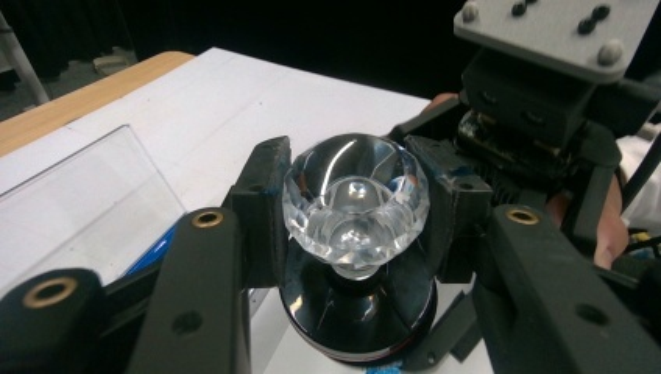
> Tell me the width of the faceted crystal knob located at column 356, row 195 in the real world. Reply in plain English.
Edge to edge, the faceted crystal knob located at column 356, row 195 spans 40mm.
> depth of the faceted crystal knob located at column 356, row 195
Reply in plain English.
In camera coordinates, the faceted crystal knob located at column 356, row 195 has a depth of 91mm.
